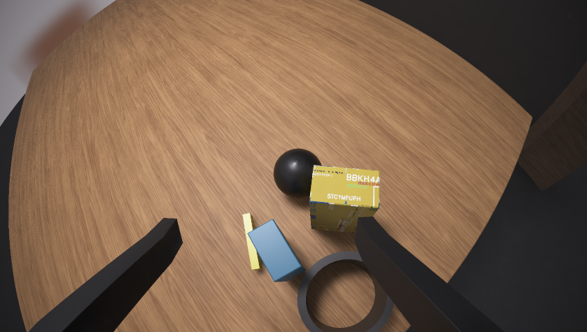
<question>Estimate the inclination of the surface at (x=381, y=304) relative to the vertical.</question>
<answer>0°.</answer>
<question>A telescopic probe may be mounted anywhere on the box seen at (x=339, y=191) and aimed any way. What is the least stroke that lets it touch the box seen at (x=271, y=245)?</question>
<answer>3.1 cm.</answer>
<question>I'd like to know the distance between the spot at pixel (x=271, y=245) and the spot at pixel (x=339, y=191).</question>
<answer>6.9 cm.</answer>
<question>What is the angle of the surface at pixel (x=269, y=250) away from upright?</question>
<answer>90°.</answer>
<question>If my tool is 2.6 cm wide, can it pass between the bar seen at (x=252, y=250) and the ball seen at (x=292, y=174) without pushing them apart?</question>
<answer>Yep.</answer>
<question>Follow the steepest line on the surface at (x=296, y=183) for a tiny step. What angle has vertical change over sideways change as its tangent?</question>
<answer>48°.</answer>
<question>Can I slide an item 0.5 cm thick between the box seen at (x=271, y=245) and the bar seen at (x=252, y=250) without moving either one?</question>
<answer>Yep.</answer>
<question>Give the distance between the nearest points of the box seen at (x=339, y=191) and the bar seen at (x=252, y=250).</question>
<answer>6.5 cm.</answer>
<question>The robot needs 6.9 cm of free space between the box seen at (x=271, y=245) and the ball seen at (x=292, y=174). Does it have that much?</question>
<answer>Nope.</answer>
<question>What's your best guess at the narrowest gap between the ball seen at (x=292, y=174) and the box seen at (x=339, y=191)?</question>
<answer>0.4 cm.</answer>
